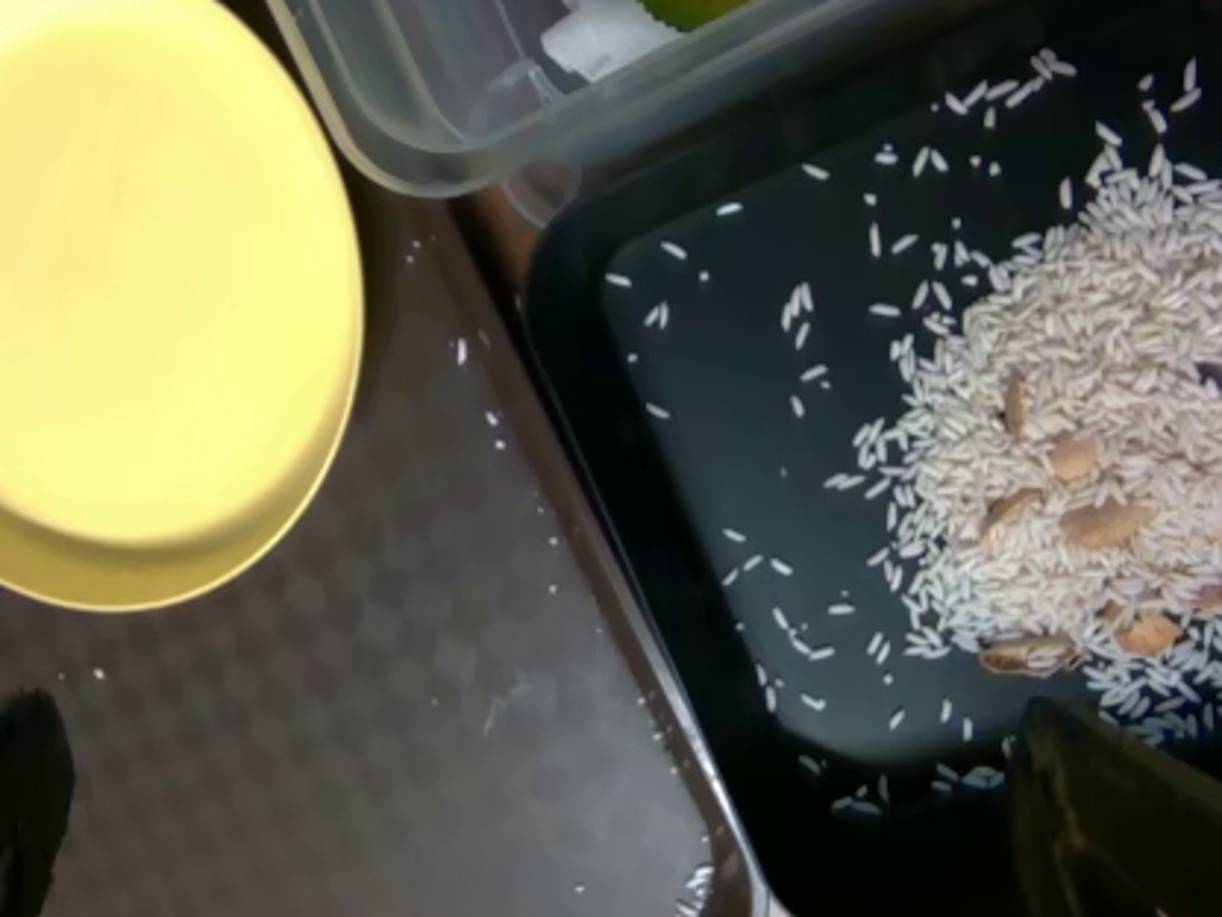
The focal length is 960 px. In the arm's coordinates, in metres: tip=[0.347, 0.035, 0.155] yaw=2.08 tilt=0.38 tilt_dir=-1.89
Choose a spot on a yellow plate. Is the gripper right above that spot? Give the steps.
Yellow plate: at (86, 301)
Going straight down, the gripper lands at: (689, 473)
Gap right in the picture ≈ -0.182 m
Gap up in the picture ≈ 0.042 m
Picture right, in the arm's axes = (cos(yaw), sin(yaw)) = (cos(2.08), sin(2.08)) = (-0.487, 0.873)
Picture up, in the arm's axes = (-sin(yaw), cos(yaw)) = (-0.873, -0.487)
Move = gap right × picture right + gap up × picture up = -0.182 × (-0.487, 0.873) + 0.042 × (-0.873, -0.487) = (0.052, -0.179) m
Target = tip + move = (0.347, 0.035) + (0.052, -0.179) = (0.399, -0.144) m
Distance to move = √(0.052² + (-0.179)²) = 0.186 m
Lined up (within 0.02 m)? 0.186 ≥ 0.02, so no
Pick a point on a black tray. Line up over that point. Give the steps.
Black tray: at (891, 883)
Going straight down, the gripper lands at: (689, 473)
Gap right in the picture ≈ 0.056 m
Gap up in the picture ≈ -0.105 m
Picture right, in the arm's axes = (cos(yaw), sin(yaw)) = (cos(2.08), sin(2.08)) = (-0.487, 0.873)
Picture up, in the arm's axes = (-sin(yaw), cos(yaw)) = (-0.873, -0.487)
Move = gap right × picture right + gap up × picture up = 0.056 × (-0.487, 0.873) + (-0.105) × (-0.873, -0.487) = (0.064, 0.100) m
Target = tip + move = (0.347, 0.035) + (0.064, 0.100) = (0.411, 0.135) m
Distance to move = √(0.064² + 0.100²) = 0.119 m
Lined up to begin with (within 0.02 m)? 0.119 ≥ 0.02, so no
